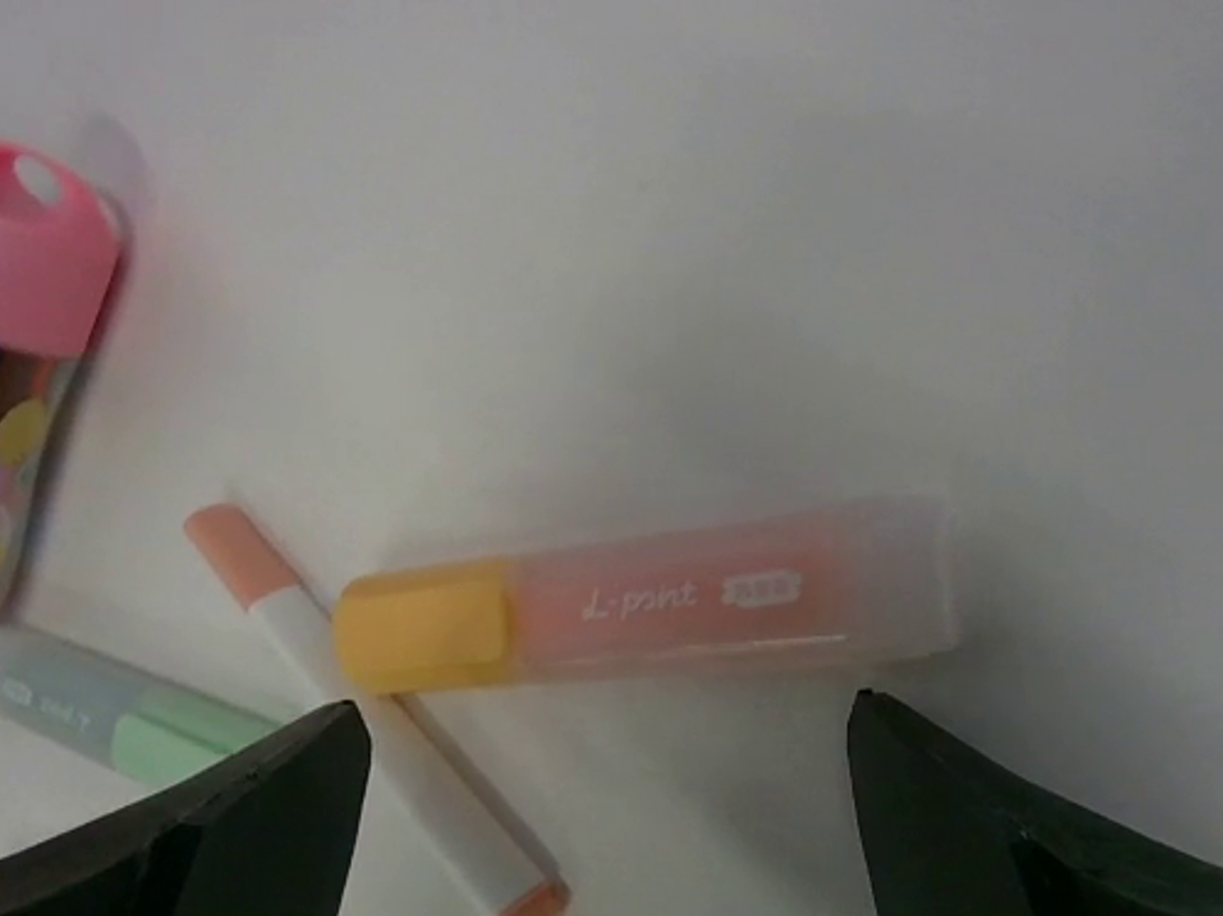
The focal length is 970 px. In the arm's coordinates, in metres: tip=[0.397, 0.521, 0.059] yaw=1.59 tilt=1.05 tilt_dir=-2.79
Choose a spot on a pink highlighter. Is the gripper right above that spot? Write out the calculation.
Pink highlighter: at (841, 585)
Where the gripper would land: (674, 713)
Offset right in the picture ≈ 0.033 m
Offset up in the picture ≈ 0.019 m
Picture right, in the arm's axes = (cos(yaw), sin(yaw)) = (cos(1.59), sin(1.59)) = (-0.019, 1.000)
Picture up, in the arm's axes = (-sin(yaw), cos(yaw)) = (-1.000, -0.019)
Move = offset right × picture right + offset up × picture up = 0.033 × (-0.019, 1.000) + 0.019 × (-1.000, -0.019) = (-0.020, 0.033) m
Goal = tip + move = (0.397, 0.521) + (-0.020, 0.033) = (0.377, 0.554) m
Length of the move = √((-0.020)² + 0.033²) = 0.039 m
Lined up (within 0.02 m)? 0.039 ≥ 0.02, so no
